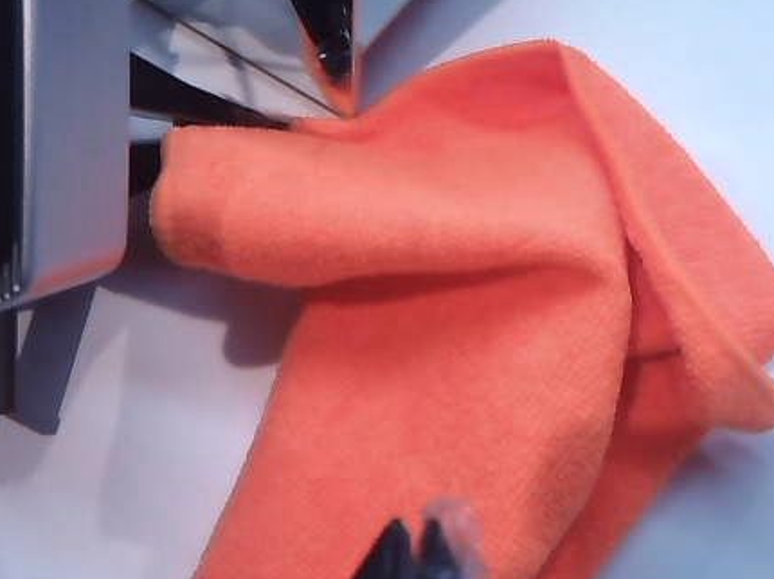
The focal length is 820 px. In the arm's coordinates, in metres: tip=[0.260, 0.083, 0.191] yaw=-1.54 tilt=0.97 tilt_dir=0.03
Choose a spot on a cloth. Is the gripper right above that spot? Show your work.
Cloth: pixel (449, 310)
Where the gripper would land: (466, 564)
Error right in the picture ≈ -0.005 m
Error up in the picture ≈ 0.064 m
Picture right, in the arm's axes = (cos(yaw), sin(yaw)) = (cos(-1.54), sin(-1.54)) = (0.031, -1.000)
Picture up, in the arm's axes = (-sin(yaw), cos(yaw)) = (1.000, 0.031)
Move = error right × picture right + error up × picture up = -0.005 × (0.031, -1.000) + 0.064 × (1.000, 0.031) = (0.064, 0.007) m
Target = tip + move = (0.260, 0.083) + (0.064, 0.007) = (0.324, 0.090) m
Length of the move = √(0.064² + 0.007²) = 0.064 m
Lined up (within 0.02 m)? 0.064 ≥ 0.02, so no
